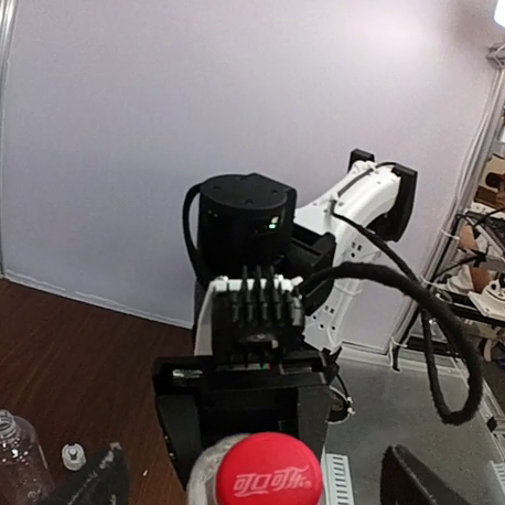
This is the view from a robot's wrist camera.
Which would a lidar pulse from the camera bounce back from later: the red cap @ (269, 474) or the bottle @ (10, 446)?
The bottle

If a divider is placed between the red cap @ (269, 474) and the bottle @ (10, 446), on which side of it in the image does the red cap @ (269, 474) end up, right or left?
Right

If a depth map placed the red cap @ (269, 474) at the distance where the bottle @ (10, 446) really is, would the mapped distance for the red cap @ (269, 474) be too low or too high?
Too high

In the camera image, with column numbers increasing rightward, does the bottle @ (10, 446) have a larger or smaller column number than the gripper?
Smaller

